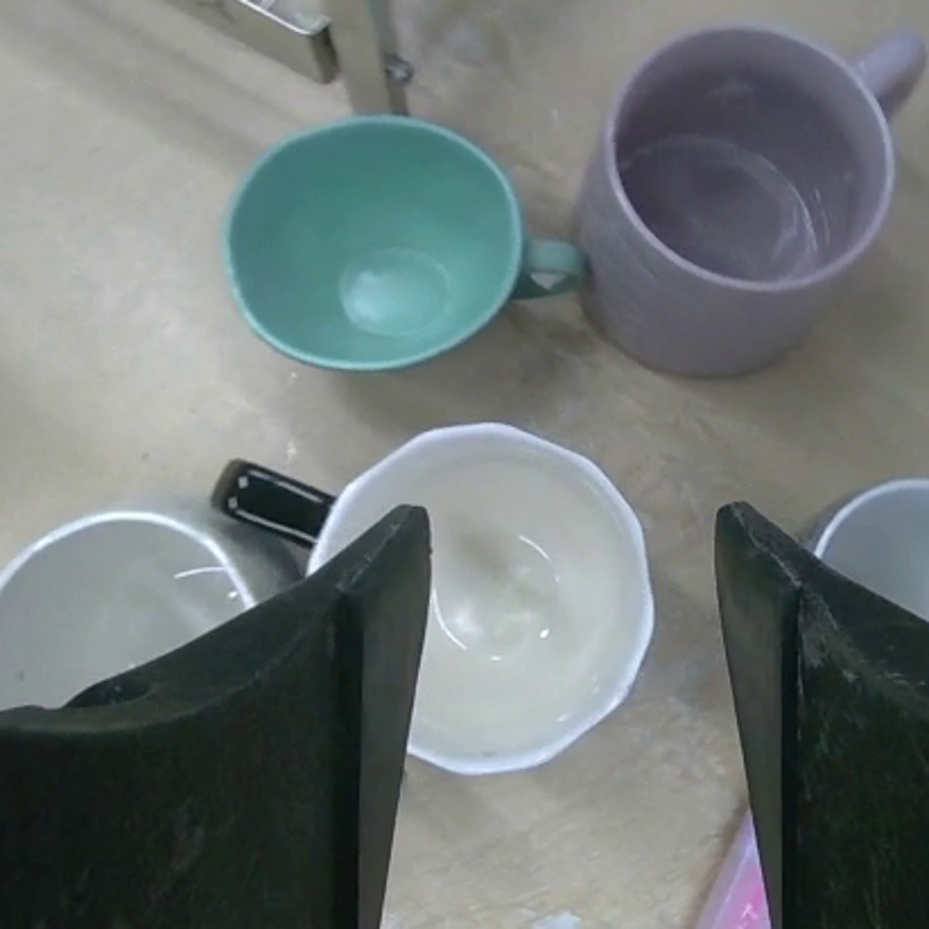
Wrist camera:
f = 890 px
If the black handle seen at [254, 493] were moved halfway toward the white cup seen at [916, 539], would it then be left of the white cup seen at [916, 539] in the camera's view?
Yes.

If the wrist turned the camera away from the black handle, would it be turning left or right?
Right.

By the rule that equal-sized things look smaller with distance, which of two equal-sized objects at these positions would seem smallest, the black handle or the teal cup seen at [378, 245]?
The teal cup.

If this photo were flipped top-to-bottom, which side of the white cup seen at [916, 539] would the teal cup seen at [378, 245] be on: right or left?
Left.

Nudging the teal cup seen at [378, 245] sideways with fingers on its right side in the camera's view: away from the gripper or toward the gripper?
Away from the gripper.

